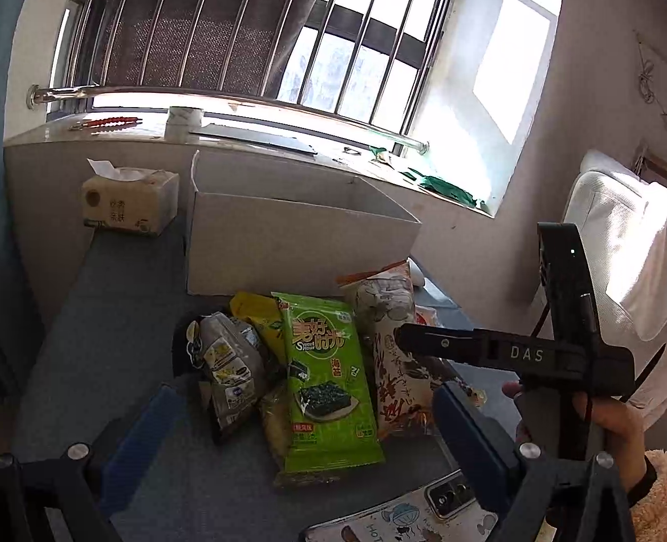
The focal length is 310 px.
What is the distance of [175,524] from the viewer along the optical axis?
0.125 metres

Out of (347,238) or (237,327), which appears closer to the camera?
(237,327)

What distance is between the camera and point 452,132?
94.5cm

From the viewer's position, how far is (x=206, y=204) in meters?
0.275

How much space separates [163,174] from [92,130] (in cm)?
28.3

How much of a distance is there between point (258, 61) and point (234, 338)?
90.2 centimetres

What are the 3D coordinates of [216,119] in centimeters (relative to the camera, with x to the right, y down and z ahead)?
(-36.7, -50.2, 87.8)

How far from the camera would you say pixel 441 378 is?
0.214 meters

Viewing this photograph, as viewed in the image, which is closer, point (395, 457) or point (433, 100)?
point (395, 457)

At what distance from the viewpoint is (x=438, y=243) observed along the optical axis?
2.521 feet

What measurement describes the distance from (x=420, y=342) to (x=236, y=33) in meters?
0.972

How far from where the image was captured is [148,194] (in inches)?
14.23

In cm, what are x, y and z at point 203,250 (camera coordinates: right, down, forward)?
(-13.2, -2.2, 30.0)

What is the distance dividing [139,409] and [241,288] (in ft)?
0.892

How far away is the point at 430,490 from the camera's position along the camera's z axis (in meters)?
0.192

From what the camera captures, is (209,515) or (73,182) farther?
(73,182)

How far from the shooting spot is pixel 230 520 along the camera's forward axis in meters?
0.143

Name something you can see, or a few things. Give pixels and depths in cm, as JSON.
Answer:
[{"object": "seaweed packet", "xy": [329, 378], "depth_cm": 22.8}, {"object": "cartoon case", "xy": [392, 541], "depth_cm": 15.0}]
